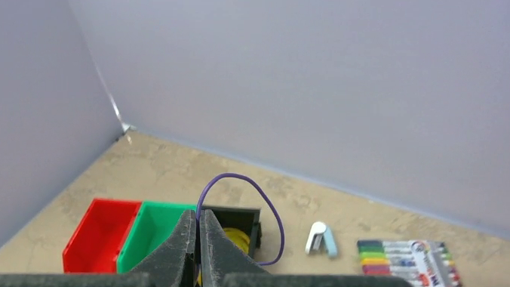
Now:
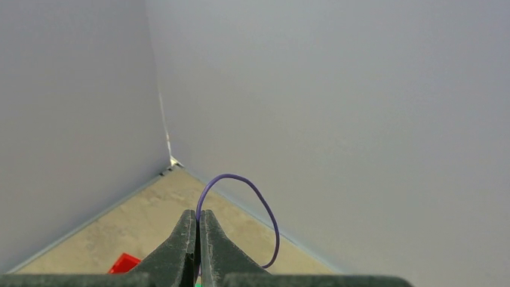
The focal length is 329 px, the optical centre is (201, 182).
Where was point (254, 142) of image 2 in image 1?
[183, 79]
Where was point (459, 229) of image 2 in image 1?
[344, 91]
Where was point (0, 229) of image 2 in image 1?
out of view
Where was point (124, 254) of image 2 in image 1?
[95, 199]
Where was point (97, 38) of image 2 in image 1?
[23, 18]
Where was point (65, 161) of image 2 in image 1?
[23, 138]
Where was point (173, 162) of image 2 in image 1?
[126, 127]
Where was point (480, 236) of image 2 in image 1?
[358, 91]
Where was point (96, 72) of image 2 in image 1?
[31, 51]
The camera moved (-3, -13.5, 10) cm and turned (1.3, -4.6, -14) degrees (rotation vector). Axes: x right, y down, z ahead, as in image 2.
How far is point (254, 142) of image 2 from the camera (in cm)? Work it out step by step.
Same point in image 1: (183, 79)
Lens distortion: small
Corrected for the turn = (183, 79) rotated by (-1.3, 4.6, 14) degrees = (234, 89)
Parallax in y = 89 - 142 = -53 px
Pixels from centre = 89 - 182 = -93 px
Depth = (focal length * move down - pixels from centre * move ahead) / parallax = (329 * (-13.5) - (-93) * 10) / (-53) = (-4441.5 - (-930)) / (-53) = -3511.5 / (-53) = 66.3 cm
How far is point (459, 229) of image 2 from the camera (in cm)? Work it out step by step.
Same point in image 1: (344, 91)
Lens distortion: small
Corrected for the turn = (344, 91) rotated by (-1.3, 4.6, 14) degrees = (393, 137)
Parallax in y = 137 - 229 = -92 px
Pixels from centre = 137 - 182 = -45 px
Depth = (focal length * move down - pixels from centre * move ahead) / parallax = (329 * (-13.5) - (-45) * 10) / (-92) = (-4441.5 - (-450)) / (-92) = -3991.5 / (-92) = 43.4 cm
